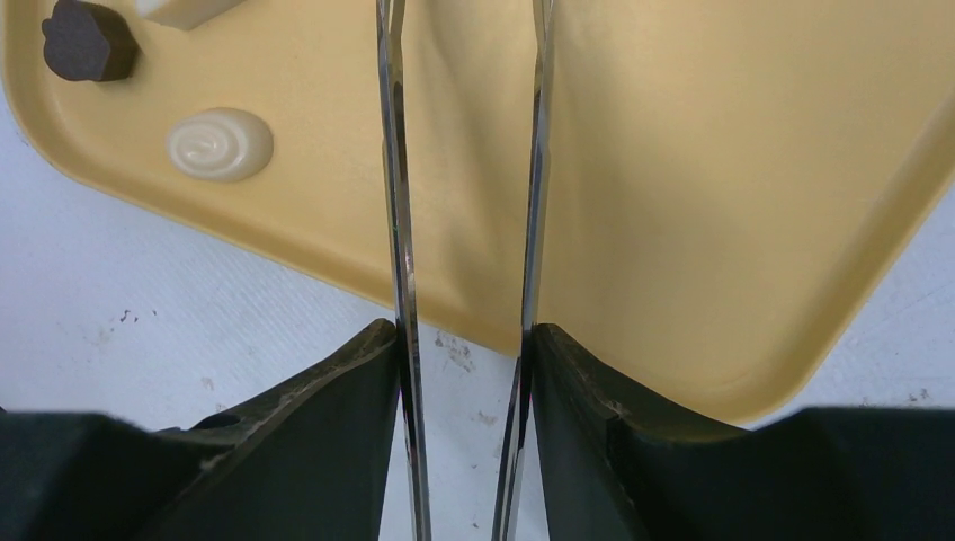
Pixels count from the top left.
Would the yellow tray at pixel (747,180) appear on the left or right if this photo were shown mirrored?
left

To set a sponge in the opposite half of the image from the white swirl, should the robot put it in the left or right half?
right

